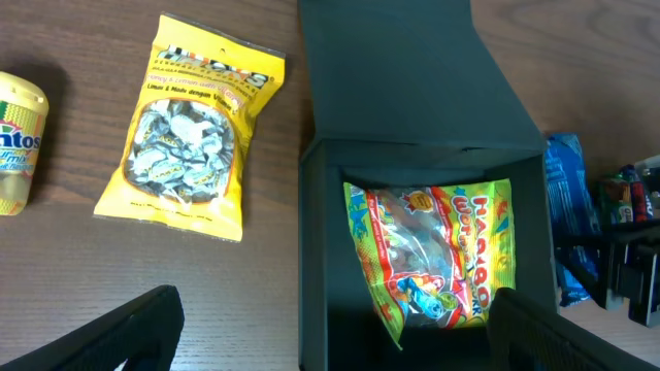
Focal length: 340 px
[INFO] tool tip to the yellow snack packet at pixel (x=213, y=77) along axis: 0.200 meters
[INFO] required lateral move for the yellow snack packet at pixel (x=213, y=77): left
[INFO] EE vertical move in image to aim at the yellow snack packet at pixel (x=213, y=77): up
[INFO] required lateral move for the small yellow can at pixel (x=24, y=103): left
